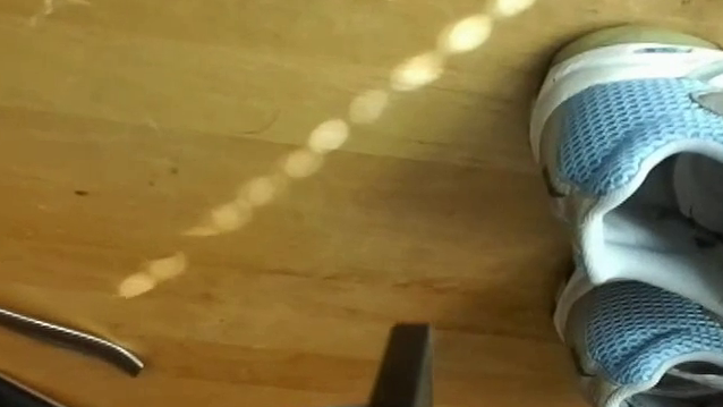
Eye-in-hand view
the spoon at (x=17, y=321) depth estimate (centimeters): 51.5
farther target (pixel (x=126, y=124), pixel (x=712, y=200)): pixel (x=126, y=124)
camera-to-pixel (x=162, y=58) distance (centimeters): 41.6
